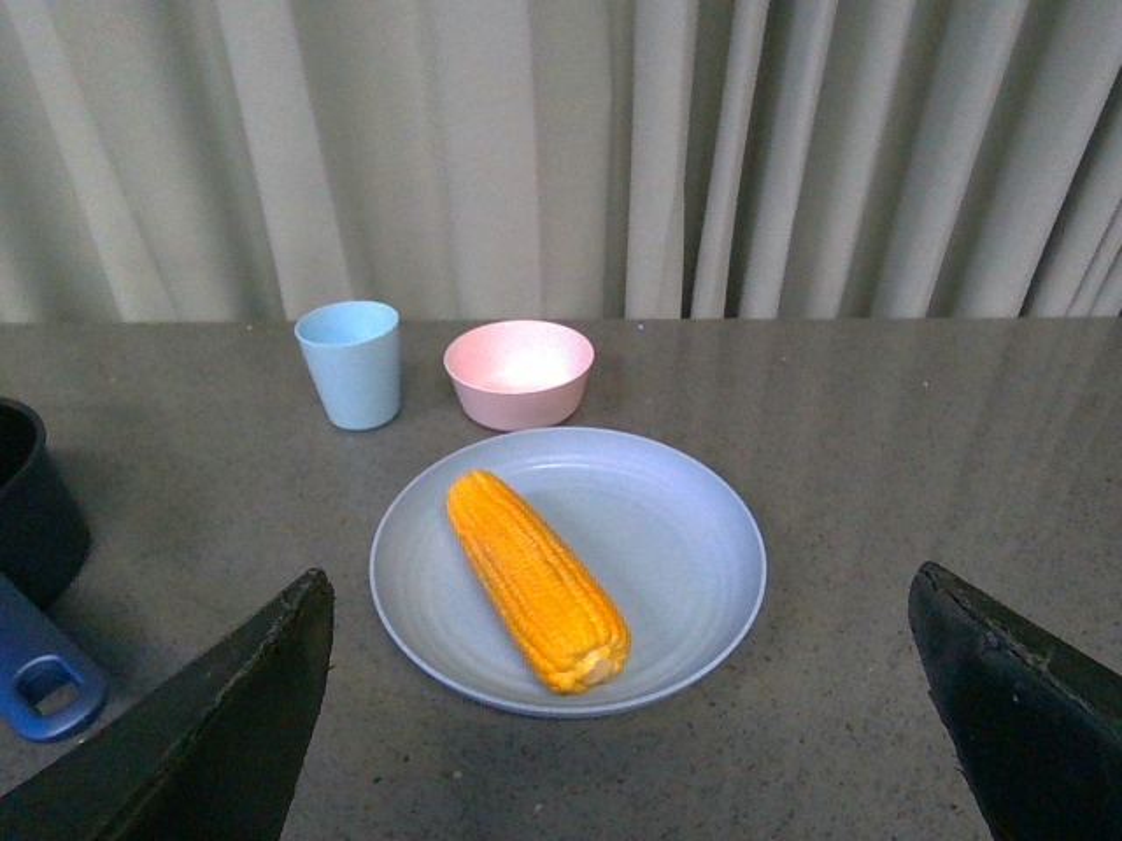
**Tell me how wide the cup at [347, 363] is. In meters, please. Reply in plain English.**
From the image, the width of the cup at [347, 363] is estimated at 0.068m.

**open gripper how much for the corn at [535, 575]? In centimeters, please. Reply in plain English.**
To grasp the corn at [535, 575], the gripper must open about 4.8cm.

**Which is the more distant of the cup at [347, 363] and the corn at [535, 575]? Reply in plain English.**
Out of the cup at [347, 363] and the corn at [535, 575], the one further from the camera is the cup.

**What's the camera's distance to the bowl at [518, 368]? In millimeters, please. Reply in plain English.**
Seen from the camera, the bowl at [518, 368] lies at a depth of 613mm.

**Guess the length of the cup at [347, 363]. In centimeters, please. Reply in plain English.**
At full length, the cup at [347, 363] measures close to 10.5cm.

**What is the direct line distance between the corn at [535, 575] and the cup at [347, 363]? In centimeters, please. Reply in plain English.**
The distance separating the corn at [535, 575] and the cup at [347, 363] is roughly 24.4cm.

